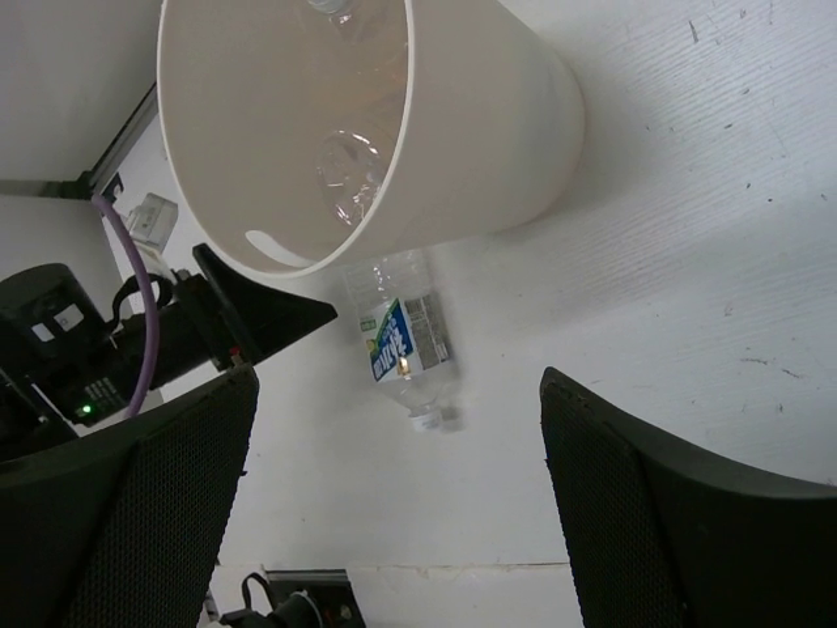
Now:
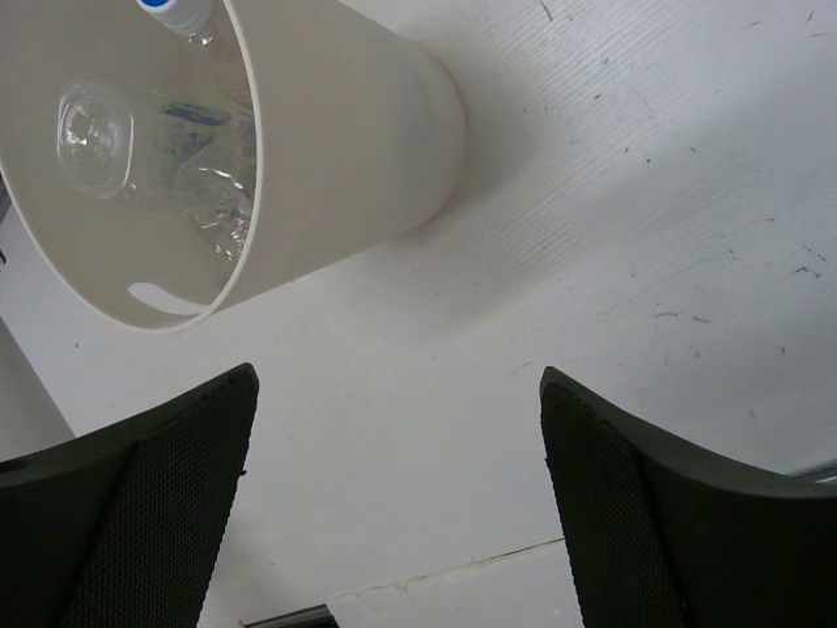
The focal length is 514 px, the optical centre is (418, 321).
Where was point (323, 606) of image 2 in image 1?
[343, 571]
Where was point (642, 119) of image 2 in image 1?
[773, 157]
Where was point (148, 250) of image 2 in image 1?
[267, 201]
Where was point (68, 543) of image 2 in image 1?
on the gripper
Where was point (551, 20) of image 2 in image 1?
[696, 41]
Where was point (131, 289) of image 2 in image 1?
[248, 235]
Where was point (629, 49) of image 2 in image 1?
[775, 82]
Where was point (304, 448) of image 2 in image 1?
[357, 417]
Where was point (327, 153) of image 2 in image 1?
[460, 138]
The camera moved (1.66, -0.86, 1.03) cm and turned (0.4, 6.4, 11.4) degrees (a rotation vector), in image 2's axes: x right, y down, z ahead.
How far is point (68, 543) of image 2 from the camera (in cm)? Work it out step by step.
Match in image 1: it moves with the camera, so can't triangulate
Estimated depth ≈ 7.1 cm
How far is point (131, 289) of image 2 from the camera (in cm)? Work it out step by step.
Match in image 1: (248, 235)
Lens distortion: small
Corrected for the turn = (248, 235) rotated by (-0.4, -6.4, -11.4) degrees = (168, 278)
Parallax in x = 168 − 131 = 37 px
Pixels from centre = 168 − 418 = -250 px
Depth = (focal length × move right − pixels from centre × move ahead) ÷ parallax = (514 × 1.66 − (-250) × 1.03) ÷ 37 = (853.24 − (-257.5)) ÷ 37 = 1110.74 ÷ 37 = 30.0 cm
